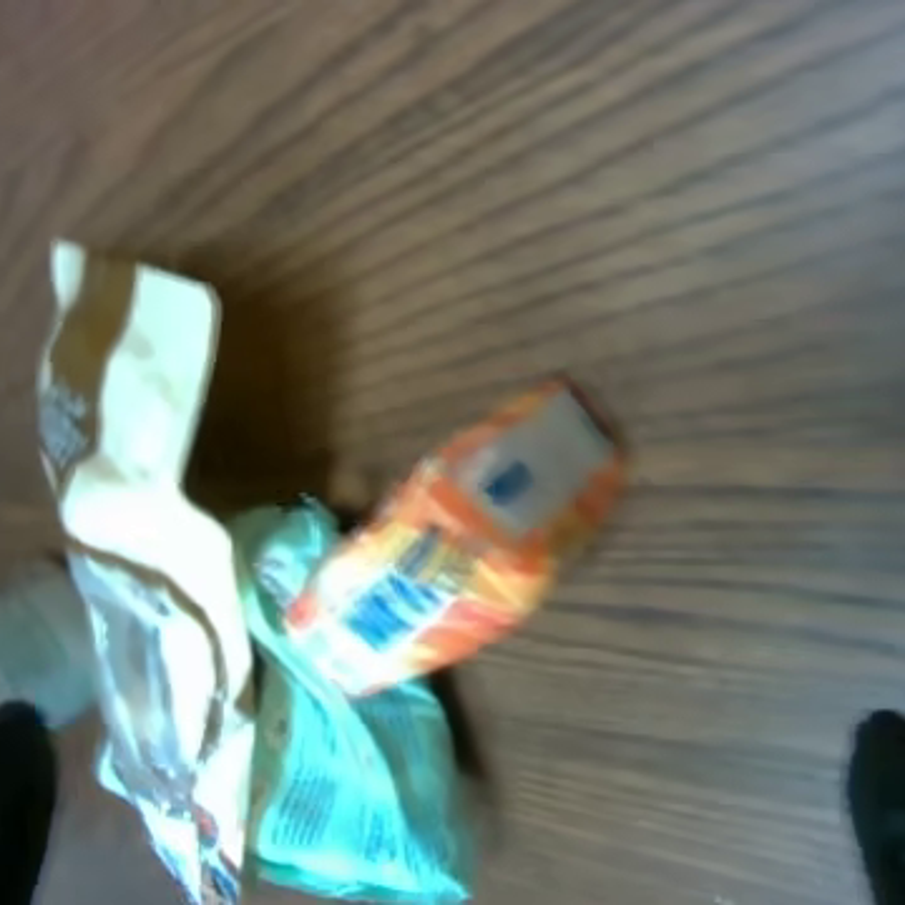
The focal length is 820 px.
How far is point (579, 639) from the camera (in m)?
0.204
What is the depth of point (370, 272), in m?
0.213
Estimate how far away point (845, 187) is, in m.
0.146
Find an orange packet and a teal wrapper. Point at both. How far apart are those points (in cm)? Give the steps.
Orange packet: pixel (436, 576), depth ≈ 15.5 cm
Teal wrapper: pixel (358, 820), depth ≈ 21.8 cm
Offset across the image ≈ 7.9 cm
Depth offset = 21.8 - 15.5 = 6.3 cm
Straight-line distance = √(offset across the image² + depth offset²) = √(7.9² + 6.3²) = 10.1 cm
